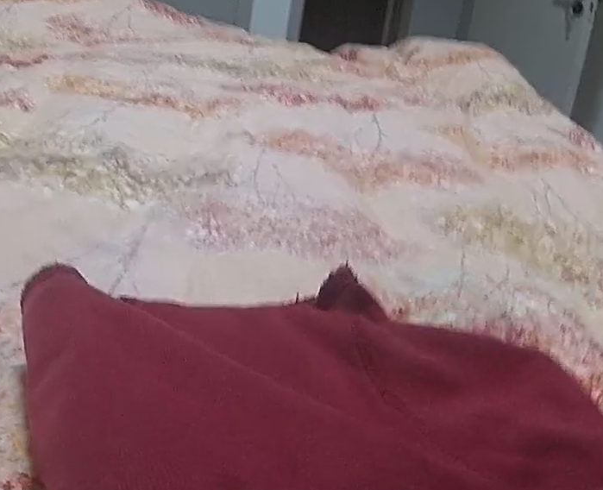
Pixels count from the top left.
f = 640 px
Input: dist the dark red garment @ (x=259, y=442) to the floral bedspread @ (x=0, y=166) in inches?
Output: 15.6 inches
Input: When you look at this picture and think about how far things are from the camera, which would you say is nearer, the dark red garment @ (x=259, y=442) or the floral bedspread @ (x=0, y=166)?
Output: The dark red garment
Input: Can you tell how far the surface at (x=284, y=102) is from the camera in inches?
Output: 36.7 inches
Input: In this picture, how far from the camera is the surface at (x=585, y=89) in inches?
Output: 101.8 inches
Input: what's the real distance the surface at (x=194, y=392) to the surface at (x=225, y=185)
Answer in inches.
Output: 13.9 inches
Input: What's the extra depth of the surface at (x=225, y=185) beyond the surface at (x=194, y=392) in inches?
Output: 13.2 inches
